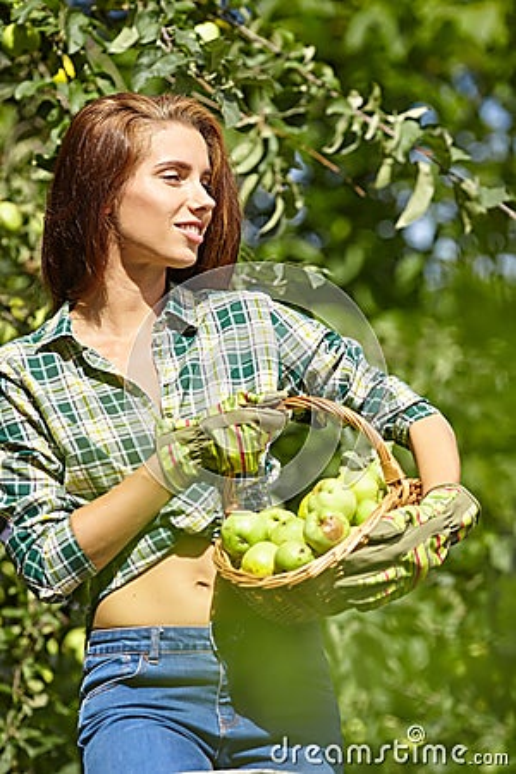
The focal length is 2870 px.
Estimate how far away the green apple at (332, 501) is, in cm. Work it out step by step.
Edge pixels: (307, 500), (356, 500)
Real size ≈ 7.1 cm
Size in pixels = 356 − 307 = 49 px
Depth = focal length × real size / size in pixels = 2870 × 7.1 / 49 = 415.9 cm
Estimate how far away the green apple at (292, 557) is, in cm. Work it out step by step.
Edge pixels: (275, 557), (314, 557)
Real size ≈ 5.5 cm
Size in pixels = 314 − 275 = 39 px
Depth = focal length × real size / size in pixels = 2870 × 5.5 / 39 = 404.7 cm
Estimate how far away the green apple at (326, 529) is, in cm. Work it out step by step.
Edge pixels: (303, 530), (350, 530)
Real size ≈ 6.6 cm
Size in pixels = 350 − 303 = 47 px
Depth = focal length × real size / size in pixels = 2870 × 6.6 / 47 = 403.0 cm
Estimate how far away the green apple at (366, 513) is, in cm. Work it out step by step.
Edge pixels: (376, 500), (354, 524)
Real size ≈ 4.7 cm
Size in pixels = √((376 − 354)² + (524 − 500)²) = 33 px
Depth = focal length × real size / size in pixels = 2870 × 4.7 / 33 = 408.8 cm
